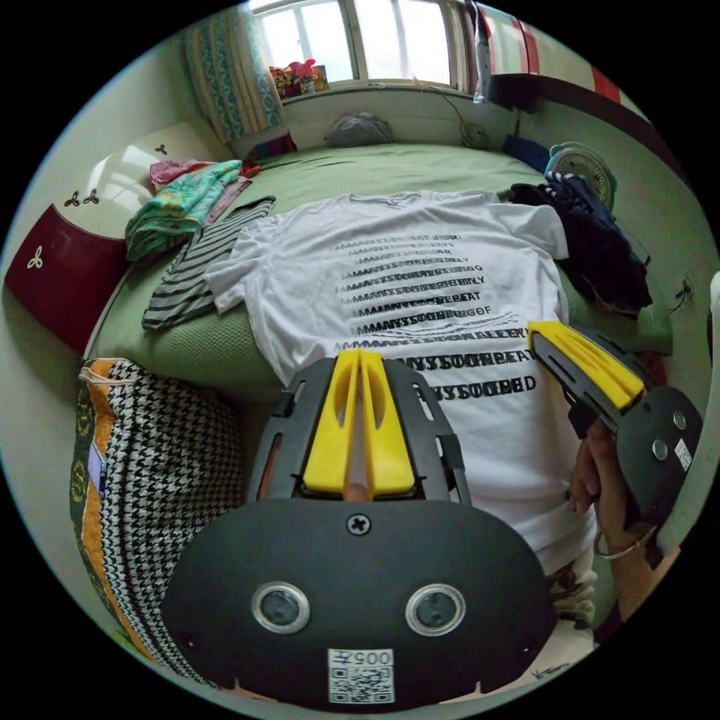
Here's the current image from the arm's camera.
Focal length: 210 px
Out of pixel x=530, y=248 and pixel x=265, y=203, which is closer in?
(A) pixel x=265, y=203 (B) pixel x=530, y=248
B
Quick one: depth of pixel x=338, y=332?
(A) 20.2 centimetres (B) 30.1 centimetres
B
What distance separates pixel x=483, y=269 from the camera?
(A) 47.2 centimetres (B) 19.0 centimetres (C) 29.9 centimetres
C
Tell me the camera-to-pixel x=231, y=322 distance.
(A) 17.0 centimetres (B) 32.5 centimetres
B
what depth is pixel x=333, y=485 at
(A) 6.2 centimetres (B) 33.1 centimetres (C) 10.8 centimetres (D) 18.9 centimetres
A
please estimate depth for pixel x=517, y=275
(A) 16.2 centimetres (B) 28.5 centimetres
B
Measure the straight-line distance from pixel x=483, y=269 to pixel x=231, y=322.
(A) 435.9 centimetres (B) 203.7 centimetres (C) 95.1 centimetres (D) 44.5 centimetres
D
